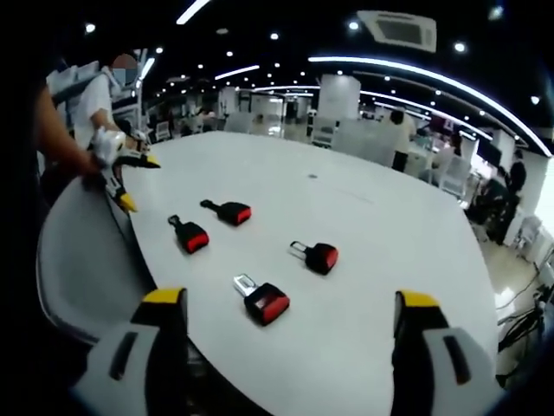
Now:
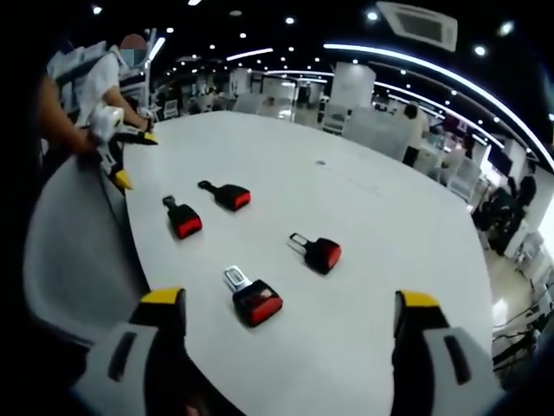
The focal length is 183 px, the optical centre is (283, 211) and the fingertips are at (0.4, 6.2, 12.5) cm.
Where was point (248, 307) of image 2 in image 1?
[259, 307]
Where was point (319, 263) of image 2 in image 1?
[319, 266]
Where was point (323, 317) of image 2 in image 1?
[327, 313]
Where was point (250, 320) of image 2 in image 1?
[262, 319]
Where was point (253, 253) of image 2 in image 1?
[258, 262]
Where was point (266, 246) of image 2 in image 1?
[269, 255]
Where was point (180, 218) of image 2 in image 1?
[188, 235]
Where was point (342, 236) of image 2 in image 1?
[338, 241]
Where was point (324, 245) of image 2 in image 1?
[322, 249]
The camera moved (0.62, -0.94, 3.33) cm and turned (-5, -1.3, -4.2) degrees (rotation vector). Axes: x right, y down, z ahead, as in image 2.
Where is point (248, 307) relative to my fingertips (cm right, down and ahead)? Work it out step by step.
Same point in image 1: (259, 307)
Lens distortion: significant, but it mostly cancels in the depth
With the camera's turn undone = (259, 307) rotated by (5, 1.3, 4.2) degrees = (258, 285)
Shift in y = 285 - 307 = -22 px
Pixels from centre = 285 - 211 = 74 px
Depth = (focal length × move down - pixels from centre × move ahead) / shift = (183 × (-0.94) - 74 × 3.33) / (-22) = (-172.02 - 246.42) / (-22) = -418.44 / (-22) = 19.0 cm
Right of the camera ≈ -4.1 cm
Down from the camera ≈ 11.1 cm
From the fingertips = (right, down, depth) - fingertips = (-4.1, 11.1, 19.0) - (0.4, 6.2, 12.5) = (-4.5, 4.9, 6.5) cm
Would closing now pinch that exact spot? no
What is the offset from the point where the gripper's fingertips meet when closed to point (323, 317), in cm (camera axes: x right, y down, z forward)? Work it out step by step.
Same point in image 1: (327, 313)
Lens distortion: significant, but it mostly cancels in the depth
With the camera's turn undone = (327, 313) rotated by (5, 1.3, 4.2) degrees = (323, 296)
Shift in y = 296 - 317 = -21 px
Pixels from centre = 296 - 211 = 85 px
Depth = (focal length × move down - pixels from centre × move ahead) / shift = (183 × (-0.94) - 85 × 3.33) / (-21) = (-172.02 - 283.05) / (-21) = -455.07 / (-21) = 21.7 cm
Right of the camera ≈ 5.5 cm
Down from the camera ≈ 14.5 cm
From the fingertips = (right, down, depth) - fingertips = (5.5, 14.5, 21.7) - (0.4, 6.2, 12.5) = (5.1, 8.3, 9.2) cm
Would closing now pinch that exact spot? no
